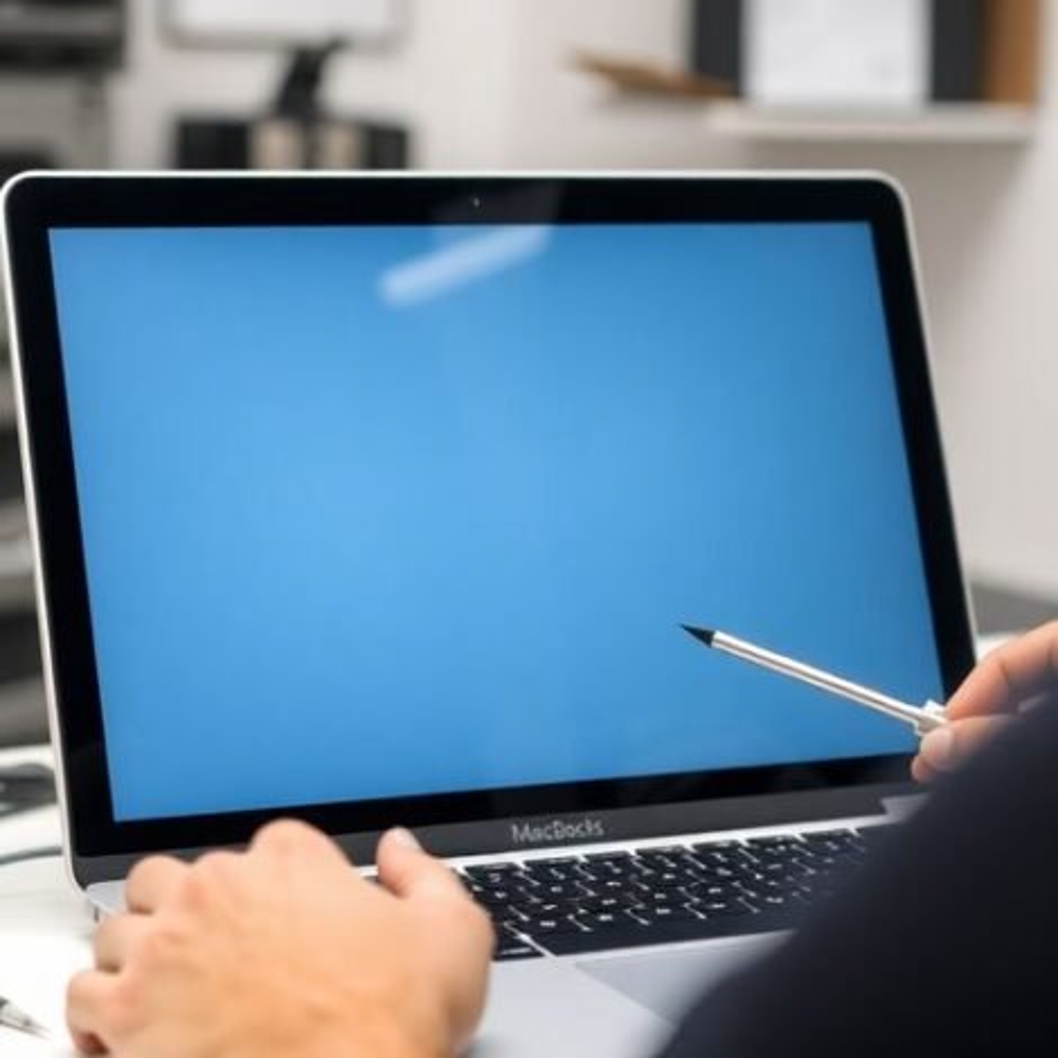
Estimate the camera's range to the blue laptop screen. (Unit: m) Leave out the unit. 1.222
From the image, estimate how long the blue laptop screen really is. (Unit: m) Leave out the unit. 0.288
